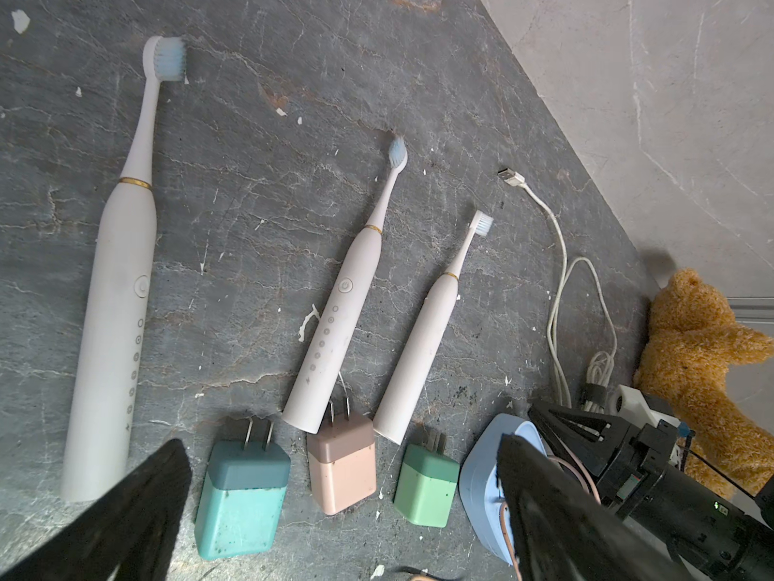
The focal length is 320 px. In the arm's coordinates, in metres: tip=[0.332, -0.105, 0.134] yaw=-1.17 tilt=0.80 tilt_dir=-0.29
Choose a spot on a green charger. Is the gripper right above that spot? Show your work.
Green charger: at (429, 475)
Spot straight below the gripper: (235, 388)
Offset right in the image ≈ 0.137 m
Offset up in the image ≈ -0.070 m
Image right, in the arm's axes = (cos(yaw), sin(yaw)) = (cos(-1.17), sin(-1.17)) = (0.390, -0.921)
Image up, in the arm's axes = (-sin(yaw), cos(yaw)) = (0.921, 0.390)
Move = offset right × image right + offset up × image up = 0.137 × (0.390, -0.921) + (-0.070) × (0.921, 0.390) = (-0.011, -0.153) m
New position = tip + move = (0.332, -0.105) + (-0.011, -0.153) = (0.321, -0.258) m
Distance to move = √((-0.011)² + (-0.153)²) = 0.153 m
Lined up (within 0.02 m)? 0.153 ≥ 0.02, so no
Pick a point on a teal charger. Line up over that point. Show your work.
Teal charger: at (248, 470)
Spot straight below the gripper: (235, 388)
Offset right in the image ≈ 0.002 m
Offset up in the image ≈ -0.037 m
Image right, in the arm's axes = (cos(yaw), sin(yaw)) = (cos(-1.17), sin(-1.17)) = (0.390, -0.921)
Image up, in the arm's axes = (-sin(yaw), cos(yaw)) = (0.921, 0.390)
Move = offset right × image right + offset up × image up = 0.002 × (0.390, -0.921) + (-0.037) × (0.921, 0.390) = (-0.033, -0.016) m
New position = tip + move = (0.332, -0.105) + (-0.033, -0.016) = (0.299, -0.121) m
Distance to move = √((-0.033)² + (-0.016)²) = 0.037 m
Lined up before the move (within 0.02 m)? 0.037 ≥ 0.02, so no
